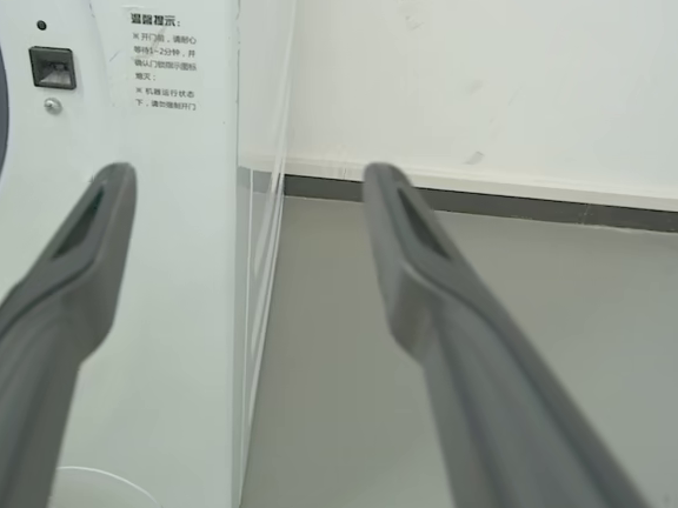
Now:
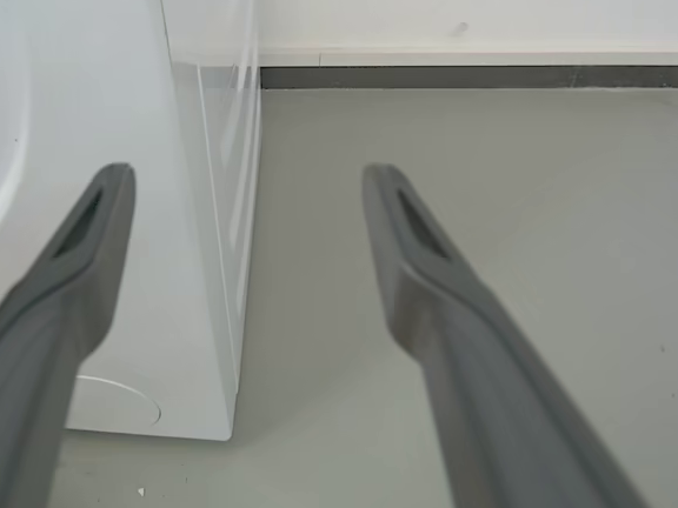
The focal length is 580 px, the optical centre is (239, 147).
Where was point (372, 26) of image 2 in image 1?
[394, 147]
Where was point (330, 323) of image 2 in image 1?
[336, 440]
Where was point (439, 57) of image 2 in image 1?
[456, 182]
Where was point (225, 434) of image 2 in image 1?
out of view
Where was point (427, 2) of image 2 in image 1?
[447, 130]
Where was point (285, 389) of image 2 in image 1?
[287, 505]
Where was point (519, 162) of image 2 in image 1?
[530, 293]
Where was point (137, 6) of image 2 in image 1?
[218, 139]
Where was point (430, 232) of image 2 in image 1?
on the gripper
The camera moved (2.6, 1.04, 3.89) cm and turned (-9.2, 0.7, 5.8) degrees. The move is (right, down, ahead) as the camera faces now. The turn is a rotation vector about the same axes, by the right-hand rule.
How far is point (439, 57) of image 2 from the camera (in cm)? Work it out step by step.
Match in image 1: (456, 182)
Lens distortion: small
Without the rotation = (456, 182) rotated by (9.2, -0.7, -5.8) degrees = (447, 67)
Parallax in y = 67 − 57 = 10 px
Pixels from centre = 67 − 147 = -80 px
Depth = (focal length × move down − pixels from centre × move ahead) / parallax = (580 × 1.04 − (-80) × 3.89) / 10 = (603.2 − (-311.2)) / 10 = 914.4 / 10 = 91.4 cm
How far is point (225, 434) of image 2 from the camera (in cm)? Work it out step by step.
Match in image 1: out of view, so can't triangulate
Depth by eye ≈ 51.9 cm
